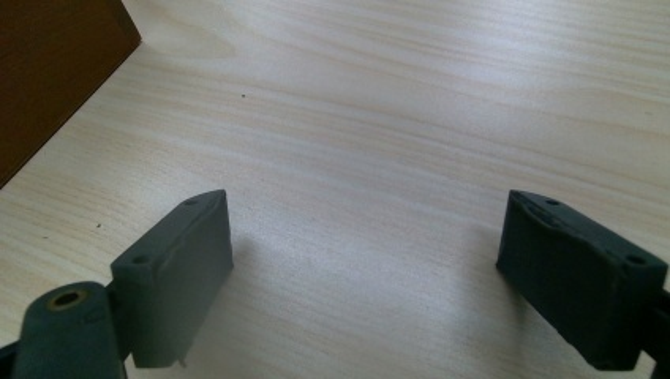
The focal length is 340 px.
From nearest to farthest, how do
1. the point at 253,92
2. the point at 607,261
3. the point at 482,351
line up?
the point at 607,261 → the point at 482,351 → the point at 253,92

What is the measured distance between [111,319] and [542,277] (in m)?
0.083

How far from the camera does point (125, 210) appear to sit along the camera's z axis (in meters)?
0.111

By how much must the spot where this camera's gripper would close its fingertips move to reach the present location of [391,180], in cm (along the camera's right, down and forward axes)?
(1.0, -0.9, 0.4)

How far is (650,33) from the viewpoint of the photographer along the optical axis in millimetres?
151

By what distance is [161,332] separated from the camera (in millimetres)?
60

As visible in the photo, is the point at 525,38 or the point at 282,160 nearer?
the point at 282,160

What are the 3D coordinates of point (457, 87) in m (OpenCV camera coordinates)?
(0.049, -0.041, 0.137)

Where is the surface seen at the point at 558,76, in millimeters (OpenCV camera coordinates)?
(92, -46, 140)

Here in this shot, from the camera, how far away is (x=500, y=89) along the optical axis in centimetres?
13.7

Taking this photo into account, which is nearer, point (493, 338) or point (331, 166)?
point (493, 338)

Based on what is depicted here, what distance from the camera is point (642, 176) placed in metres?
0.117

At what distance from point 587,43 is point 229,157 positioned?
159mm

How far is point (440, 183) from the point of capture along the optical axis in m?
0.116

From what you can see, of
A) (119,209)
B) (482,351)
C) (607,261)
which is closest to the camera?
(607,261)

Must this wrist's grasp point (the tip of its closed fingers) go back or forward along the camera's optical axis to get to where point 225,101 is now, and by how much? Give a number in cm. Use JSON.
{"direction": "forward", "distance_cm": 2.1}

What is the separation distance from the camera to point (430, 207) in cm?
11.2

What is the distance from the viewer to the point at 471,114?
13.1cm

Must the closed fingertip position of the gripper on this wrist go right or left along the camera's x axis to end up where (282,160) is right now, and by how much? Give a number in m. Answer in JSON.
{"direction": "left", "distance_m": 0.027}

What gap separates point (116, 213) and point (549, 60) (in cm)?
17.6

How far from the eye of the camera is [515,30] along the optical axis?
153mm

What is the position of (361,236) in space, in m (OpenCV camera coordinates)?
(0.008, 0.015, 0.107)

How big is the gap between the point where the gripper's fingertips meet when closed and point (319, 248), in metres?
0.019

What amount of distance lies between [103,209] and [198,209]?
58mm

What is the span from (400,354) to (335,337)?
0.058 feet

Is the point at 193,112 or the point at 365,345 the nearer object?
the point at 365,345

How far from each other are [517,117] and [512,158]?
20mm
